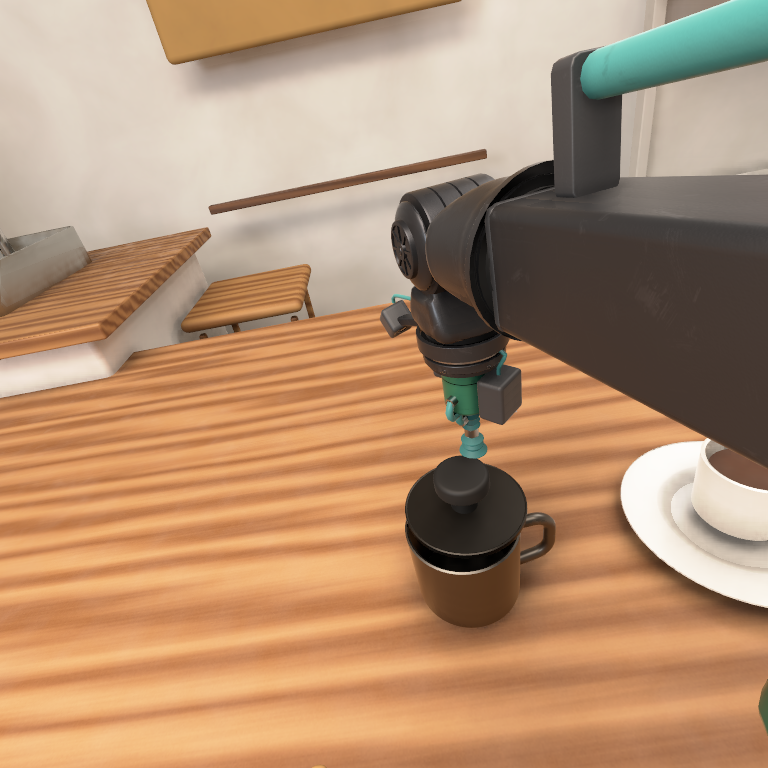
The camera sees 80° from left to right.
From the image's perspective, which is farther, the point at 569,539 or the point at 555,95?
the point at 569,539

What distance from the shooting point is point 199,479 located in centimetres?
64.7

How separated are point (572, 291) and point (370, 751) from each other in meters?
0.368

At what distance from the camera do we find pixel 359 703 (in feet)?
1.217

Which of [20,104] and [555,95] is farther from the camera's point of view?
[20,104]

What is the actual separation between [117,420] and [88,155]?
1.400 meters

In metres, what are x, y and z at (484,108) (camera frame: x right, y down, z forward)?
(0.373, -1.022, 1.682)

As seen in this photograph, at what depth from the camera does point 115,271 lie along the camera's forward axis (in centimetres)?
124.1

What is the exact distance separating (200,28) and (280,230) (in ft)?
2.226

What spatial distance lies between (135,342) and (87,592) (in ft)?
2.403

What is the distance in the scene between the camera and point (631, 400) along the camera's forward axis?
24.50 inches

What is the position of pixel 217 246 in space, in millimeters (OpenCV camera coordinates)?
(-695, -574, 1891)

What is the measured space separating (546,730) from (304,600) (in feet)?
0.781

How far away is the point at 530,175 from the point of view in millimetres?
202

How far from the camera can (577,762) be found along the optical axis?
1.036ft

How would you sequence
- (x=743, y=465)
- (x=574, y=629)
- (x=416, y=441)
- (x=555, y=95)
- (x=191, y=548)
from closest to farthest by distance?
(x=555, y=95)
(x=574, y=629)
(x=743, y=465)
(x=191, y=548)
(x=416, y=441)

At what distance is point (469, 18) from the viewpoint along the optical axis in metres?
1.539

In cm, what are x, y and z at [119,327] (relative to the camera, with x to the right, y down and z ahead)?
(-61.4, -13.1, 105.3)

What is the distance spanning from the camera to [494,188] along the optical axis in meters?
0.215

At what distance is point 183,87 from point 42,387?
1.209 m

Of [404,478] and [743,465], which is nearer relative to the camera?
[743,465]

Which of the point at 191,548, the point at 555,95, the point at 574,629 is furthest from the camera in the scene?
the point at 191,548

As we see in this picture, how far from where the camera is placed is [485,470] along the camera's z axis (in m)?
0.384
